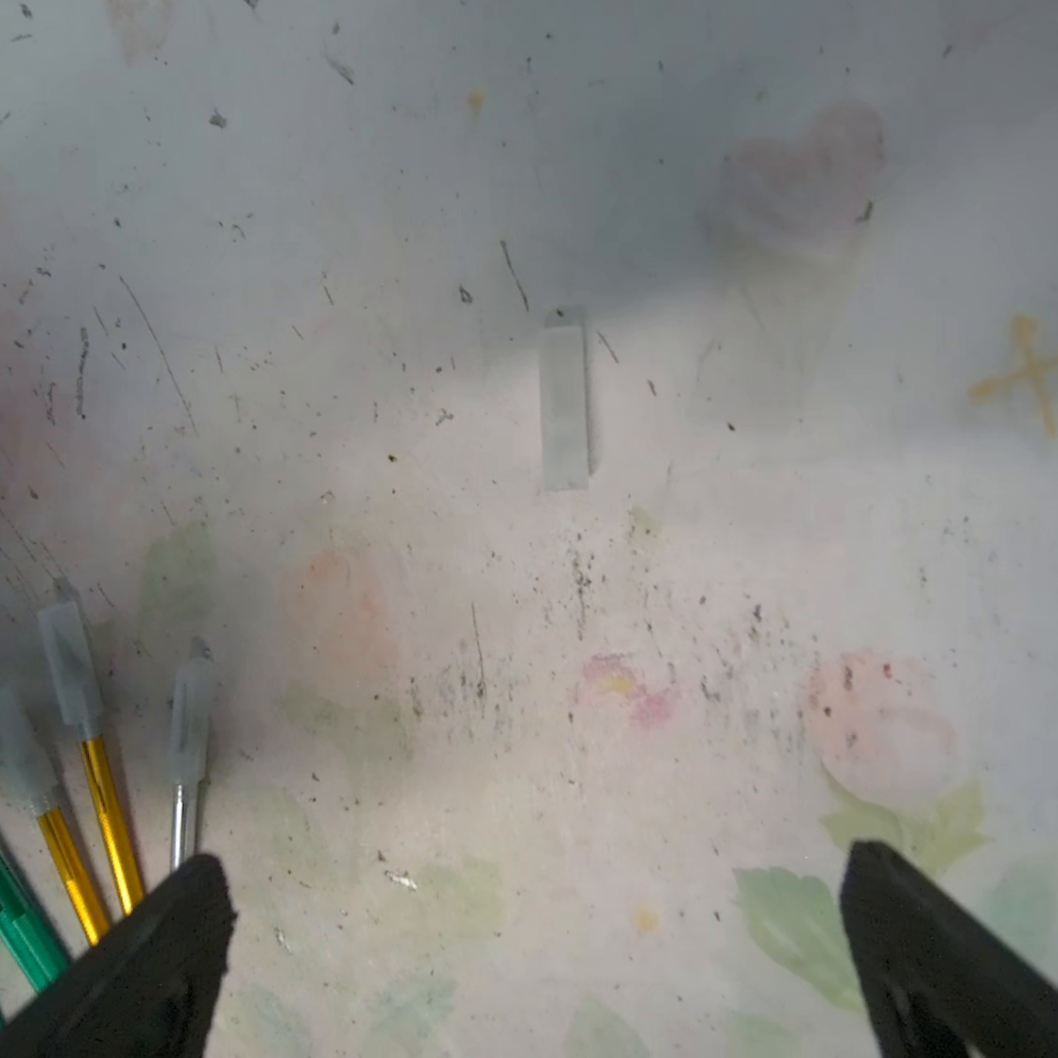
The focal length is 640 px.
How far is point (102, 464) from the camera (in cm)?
22.5
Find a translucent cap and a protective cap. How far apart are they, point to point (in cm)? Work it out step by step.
Translucent cap: pixel (62, 626), depth ≈ 23.3 cm
Protective cap: pixel (25, 760), depth ≈ 24.9 cm
Gap across the image ≈ 5.8 cm
Depth gap = 24.9 - 23.3 = 1.6 cm
Straight-line distance = √(gap across the image² + depth gap²) = √(5.8² + 1.6²) = 6.0 cm
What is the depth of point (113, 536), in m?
0.229
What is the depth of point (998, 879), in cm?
17.3
